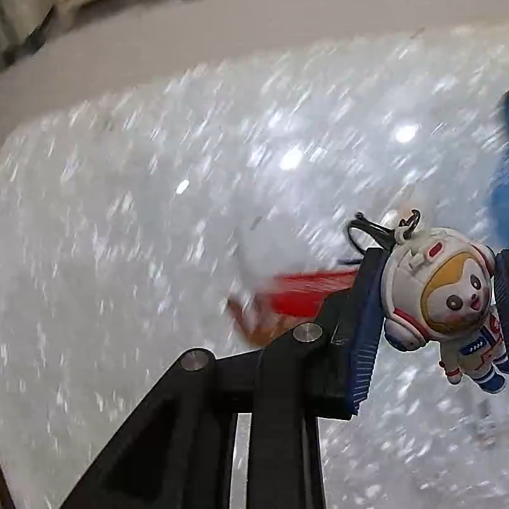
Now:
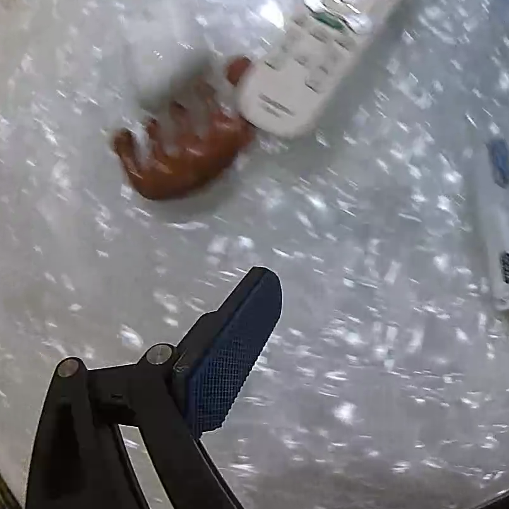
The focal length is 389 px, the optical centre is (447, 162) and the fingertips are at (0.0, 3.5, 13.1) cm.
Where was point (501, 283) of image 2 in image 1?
[480, 418]
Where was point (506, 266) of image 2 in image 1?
[484, 409]
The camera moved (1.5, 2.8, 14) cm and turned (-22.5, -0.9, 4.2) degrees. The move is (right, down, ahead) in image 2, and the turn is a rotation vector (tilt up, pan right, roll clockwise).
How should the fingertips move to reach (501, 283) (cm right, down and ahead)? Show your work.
Same point in image 1: (480, 418)
Lens distortion: too large to triangulate
Estimated depth ≈ 18.4 cm
Right of the camera ≈ 2.7 cm
Down from the camera ≈ 5.9 cm
Offset = (right, down, depth) - fingertips = (2.7, 5.9, 18.4) - (0.0, 3.5, 13.1) = (2.7, 2.4, 5.3) cm
Between the fingers? no
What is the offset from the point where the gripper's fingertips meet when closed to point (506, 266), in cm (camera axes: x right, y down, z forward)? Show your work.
Same point in image 1: (484, 409)
Lens distortion: too large to triangulate
Estimated depth ≈ 18.6 cm
Right of the camera = (x - centre x) * depth / focal length = (506 - 447) * 18.6 / 389 = 2.8 cm
Down from the camera = (y - centre y) * depth / focal length = (266 - 162) * 18.6 / 389 = 5.0 cm
Offset = (right, down, depth) - fingertips = (2.8, 5.0, 18.6) - (0.0, 3.5, 13.1) = (2.8, 1.5, 5.5) cm
Between the fingers? no
